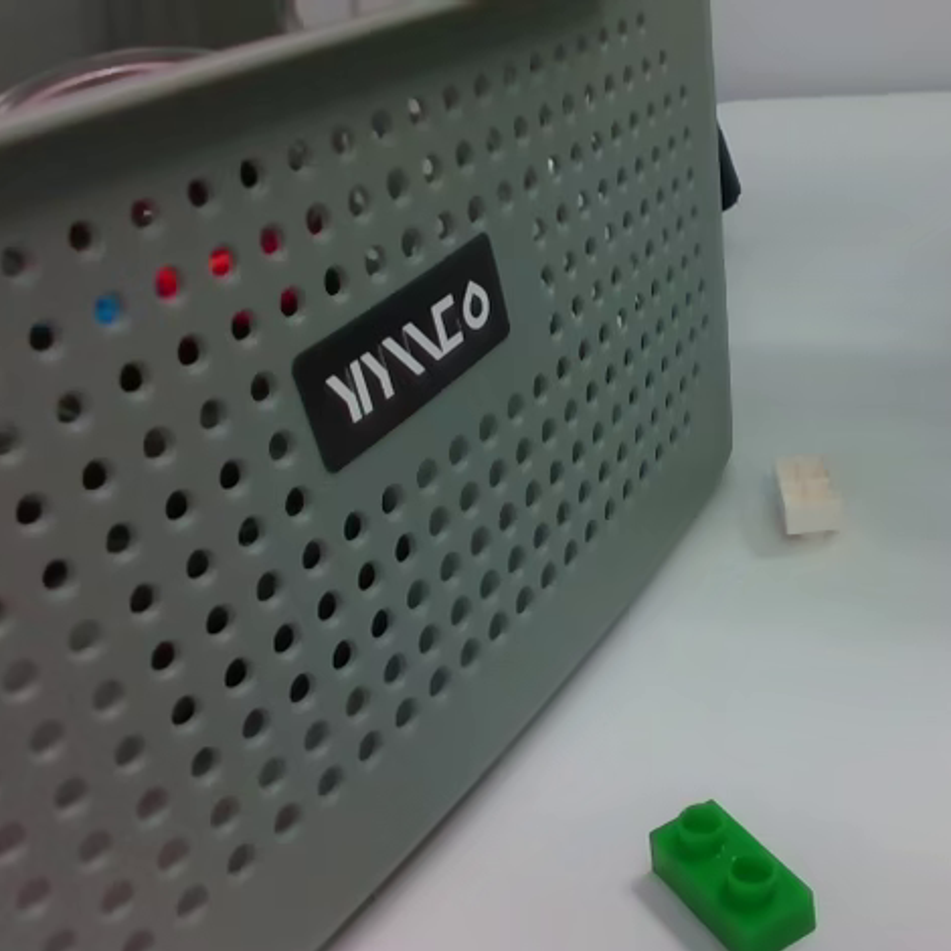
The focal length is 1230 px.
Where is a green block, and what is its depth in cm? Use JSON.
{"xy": [731, 881], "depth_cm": 22.4}
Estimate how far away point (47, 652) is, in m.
0.170
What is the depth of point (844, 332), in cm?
48.9
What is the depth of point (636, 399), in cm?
30.6
